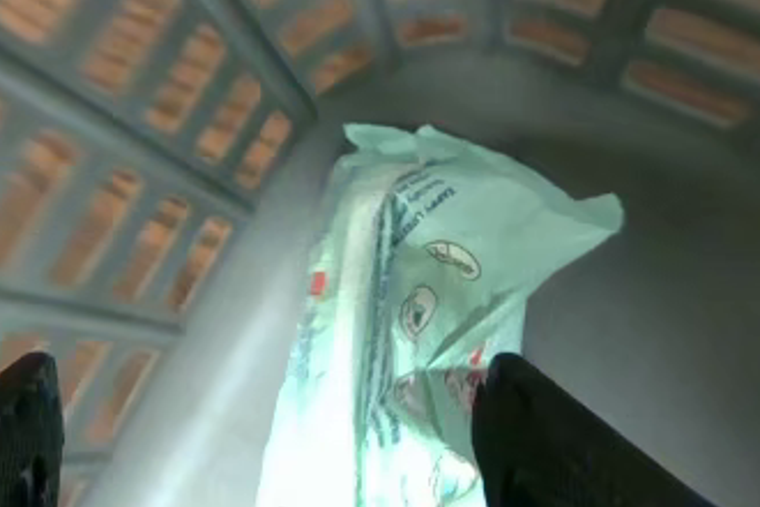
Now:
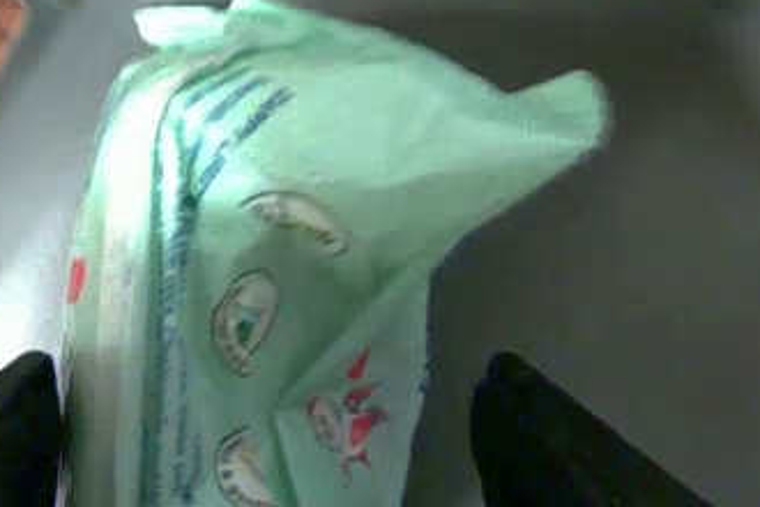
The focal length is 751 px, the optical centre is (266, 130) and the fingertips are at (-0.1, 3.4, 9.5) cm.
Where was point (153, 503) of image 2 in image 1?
[366, 407]
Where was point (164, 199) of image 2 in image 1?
[383, 239]
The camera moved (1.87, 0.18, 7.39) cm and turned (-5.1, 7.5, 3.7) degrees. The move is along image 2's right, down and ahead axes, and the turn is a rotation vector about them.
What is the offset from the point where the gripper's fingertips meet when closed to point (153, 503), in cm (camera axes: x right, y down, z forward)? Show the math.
Match in image 1: (366, 407)
Lens distortion: small
Without the rotation = (366, 407) rotated by (5.1, -7.5, -3.7) degrees = (281, 327)
Disparity in y = 327 - 503 = -176 px
Pixels from centre = 327 - 130 = 197 px
Depth = (focal length * move down - pixels from centre * move ahead) / disparity = (751 * 0.18 - 197 * 7.39) / (-176) = (135.18 - 1455.83) / (-176) = -1320.65 / (-176) = 7.5 cm
Right of the camera = (x - centre x) * depth / focal length = (153 - 266) * 7.5 / 751 = -1.1 cm
Down from the camera = (y - centre y) * depth / focal length = (503 - 130) * 7.5 / 751 = 3.7 cm
From the fingertips = (right, down, depth) - fingertips = (-1.1, 3.7, 7.5) - (-0.1, 3.4, 9.5) = (-1.0, 0.3, -2.0) cm
Would the fingertips close on that exact spot? yes
